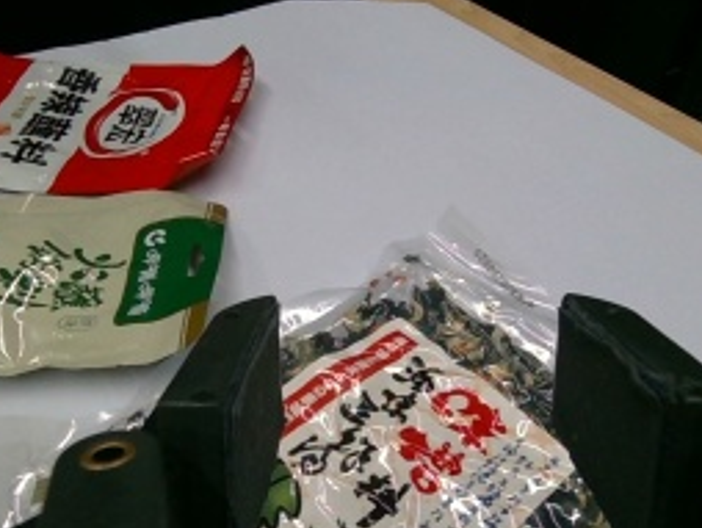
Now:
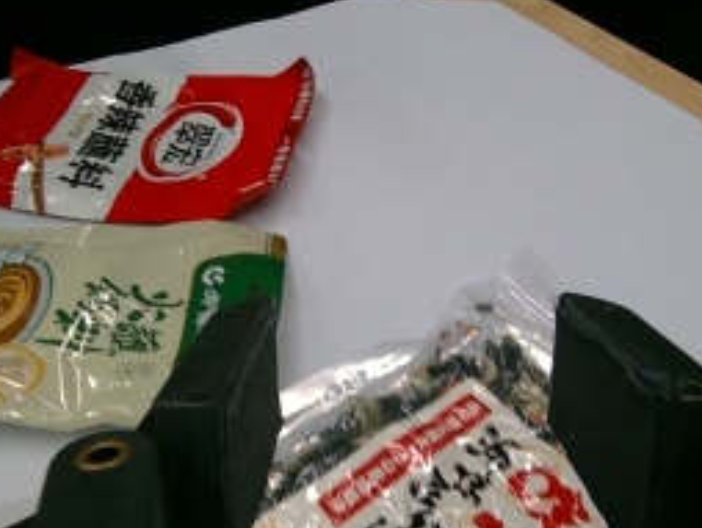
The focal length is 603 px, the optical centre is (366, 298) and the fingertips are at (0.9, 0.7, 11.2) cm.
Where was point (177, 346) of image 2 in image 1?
[120, 302]
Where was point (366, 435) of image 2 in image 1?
[299, 366]
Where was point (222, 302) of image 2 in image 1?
[163, 262]
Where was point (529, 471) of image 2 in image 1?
[450, 392]
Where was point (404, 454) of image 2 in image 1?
[335, 381]
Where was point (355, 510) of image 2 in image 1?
[288, 429]
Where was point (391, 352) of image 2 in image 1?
[325, 298]
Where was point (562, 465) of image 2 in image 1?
[483, 387]
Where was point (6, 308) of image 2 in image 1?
out of view
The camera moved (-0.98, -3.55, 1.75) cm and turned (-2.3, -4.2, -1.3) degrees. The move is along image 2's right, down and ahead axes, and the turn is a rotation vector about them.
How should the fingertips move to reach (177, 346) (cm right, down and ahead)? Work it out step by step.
Same point in image 1: (120, 302)
Lens distortion: small
With the camera's turn undone = (120, 302) rotated by (2.3, 4.2, 1.3) degrees = (170, 273)
Parallax in y = 273 - 346 = -73 px
Pixels from centre = 273 - 298 = -25 px
Depth = (focal length * move down - pixels from centre * move ahead) / parallax = (603 * (-3.55) - (-25) * 1.75) / (-73) = (-2140.65 - (-43.75)) / (-73) = -2096.9 / (-73) = 28.7 cm
Right of the camera = (x - centre x) * depth / focal length = (177 - 366) * 28.7 / 603 = -9.0 cm
Down from the camera = (y - centre y) * depth / focal length = (346 - 298) * 28.7 / 603 = 2.3 cm
From the fingertips = (right, down, depth) - fingertips = (-9.0, 2.3, 28.7) - (0.9, 0.7, 11.2) = (-9.9, 1.6, 17.5) cm
Between the fingers? no
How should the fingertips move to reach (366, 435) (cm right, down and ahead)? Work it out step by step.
Same point in image 1: (299, 366)
Lens distortion: small
With the camera's turn undone = (299, 366) rotated by (2.3, 4.2, 1.3) degrees = (342, 340)
Parallax in y = 340 - 435 = -95 px
Pixels from centre = 340 - 298 = 42 px
Depth = (focal length * move down - pixels from centre * move ahead) / parallax = (603 * (-3.55) - 42 * 1.75) / (-95) = (-2140.65 - 73.5) / (-95) = -2214.15 / (-95) = 23.3 cm
Right of the camera = (x - centre x) * depth / focal length = (366 - 366) * 23.3 / 603 = 0.0 cm
Down from the camera = (y - centre y) * depth / focal length = (435 - 298) * 23.3 / 603 = 5.3 cm
From the fingertips = (right, down, depth) - fingertips = (0.0, 5.3, 23.3) - (0.9, 0.7, 11.2) = (-0.9, 4.6, 12.1) cm
Between the fingers? no
